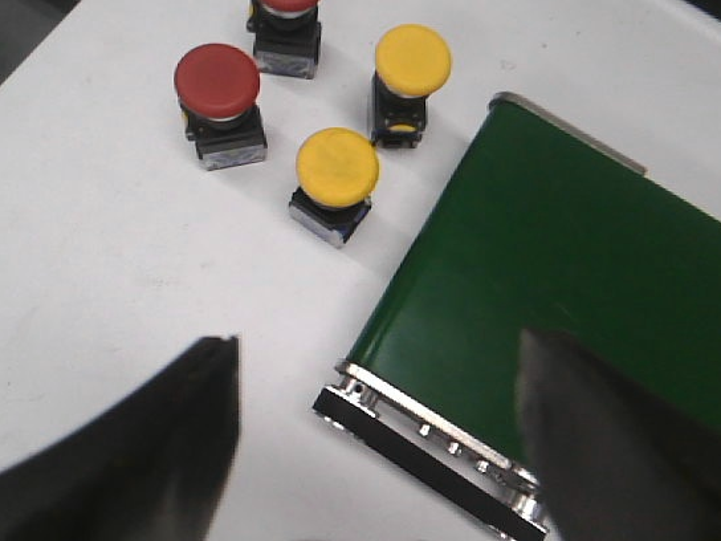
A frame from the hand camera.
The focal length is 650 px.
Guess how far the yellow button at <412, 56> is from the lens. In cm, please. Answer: Around 31.5 centimeters
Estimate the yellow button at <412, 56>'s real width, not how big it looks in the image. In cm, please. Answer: Around 3.7 centimeters
